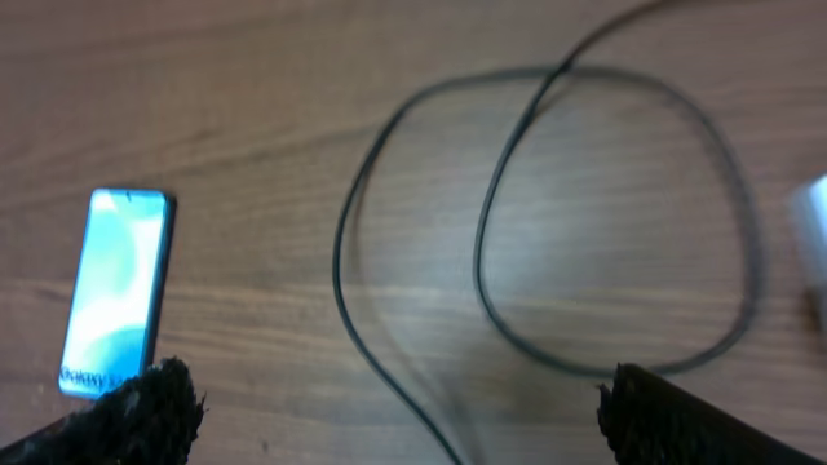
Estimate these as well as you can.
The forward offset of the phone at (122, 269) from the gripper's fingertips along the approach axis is 0.210 metres.
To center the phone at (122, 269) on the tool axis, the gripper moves 0.227 metres left and 0.091 metres down.
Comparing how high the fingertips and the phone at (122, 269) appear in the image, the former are lower.
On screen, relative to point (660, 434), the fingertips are higher.
